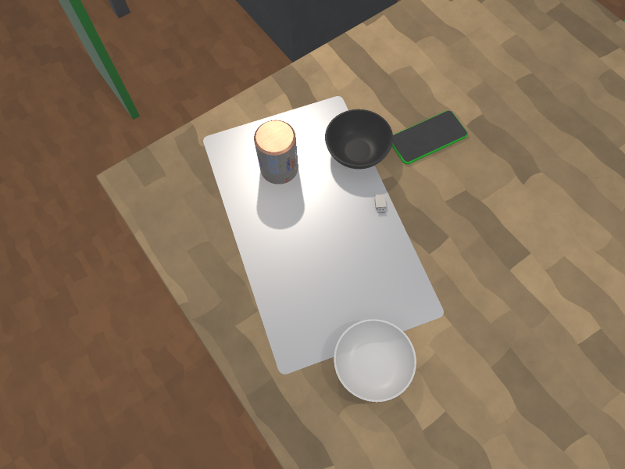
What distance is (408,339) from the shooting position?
882mm

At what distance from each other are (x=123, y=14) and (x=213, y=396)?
1731mm

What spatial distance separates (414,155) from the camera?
41.30 inches

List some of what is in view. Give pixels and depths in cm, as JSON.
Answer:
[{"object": "bowl", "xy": [375, 360], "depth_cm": 89.4}, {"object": "can", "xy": [276, 152], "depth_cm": 93.9}]

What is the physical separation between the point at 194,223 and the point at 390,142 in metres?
0.40

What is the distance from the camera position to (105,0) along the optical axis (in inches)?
97.44

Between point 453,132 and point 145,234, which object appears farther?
point 453,132

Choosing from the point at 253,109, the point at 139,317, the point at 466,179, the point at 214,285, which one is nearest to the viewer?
the point at 214,285

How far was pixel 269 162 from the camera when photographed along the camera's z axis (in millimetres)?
965

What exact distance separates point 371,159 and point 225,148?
28.9 cm

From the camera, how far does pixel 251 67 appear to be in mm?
2296

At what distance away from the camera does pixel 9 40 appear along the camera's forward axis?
2389 millimetres

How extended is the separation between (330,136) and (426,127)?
19.6 centimetres

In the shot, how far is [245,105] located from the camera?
111.7 cm

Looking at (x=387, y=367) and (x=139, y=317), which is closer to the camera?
(x=387, y=367)

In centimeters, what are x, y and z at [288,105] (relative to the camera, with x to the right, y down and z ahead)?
(-4.9, -26.4, 111.3)

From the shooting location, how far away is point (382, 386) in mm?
874

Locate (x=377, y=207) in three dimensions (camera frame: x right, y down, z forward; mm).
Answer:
(121, -50, 1004)
